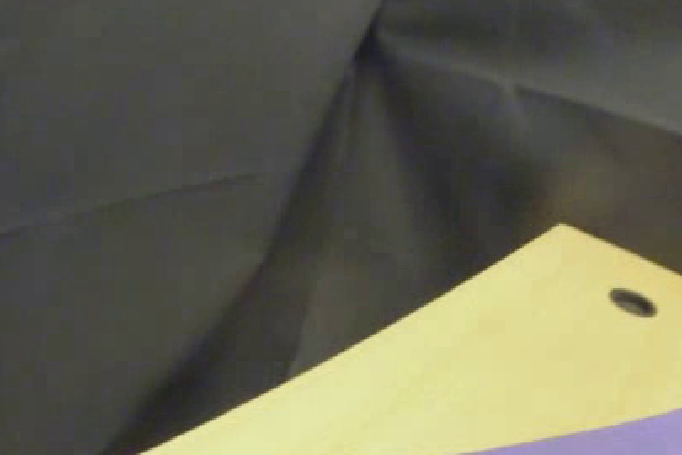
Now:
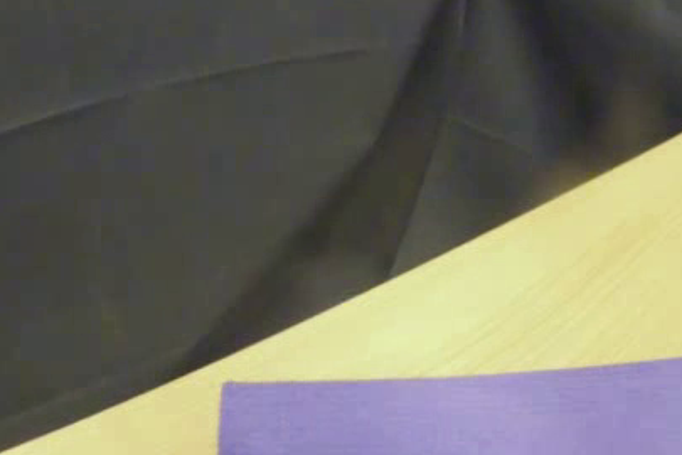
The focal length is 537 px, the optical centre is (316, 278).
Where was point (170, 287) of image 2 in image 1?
[81, 393]
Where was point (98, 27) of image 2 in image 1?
[15, 160]
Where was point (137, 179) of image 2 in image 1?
[49, 297]
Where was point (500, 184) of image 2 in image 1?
[383, 288]
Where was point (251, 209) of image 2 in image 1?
[151, 322]
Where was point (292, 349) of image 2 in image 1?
out of view
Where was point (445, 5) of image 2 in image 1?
[327, 126]
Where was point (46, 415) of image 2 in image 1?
out of view
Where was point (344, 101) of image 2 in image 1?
[233, 222]
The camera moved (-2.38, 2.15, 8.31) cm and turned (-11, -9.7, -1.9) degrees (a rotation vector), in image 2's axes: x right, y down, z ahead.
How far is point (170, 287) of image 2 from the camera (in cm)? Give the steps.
In image 1: (81, 393)
Lens distortion: too large to triangulate
Depth ~ 71.2 cm
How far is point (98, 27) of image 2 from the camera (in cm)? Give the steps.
In image 1: (15, 160)
Lens distortion: too large to triangulate
Depth ~ 46.5 cm
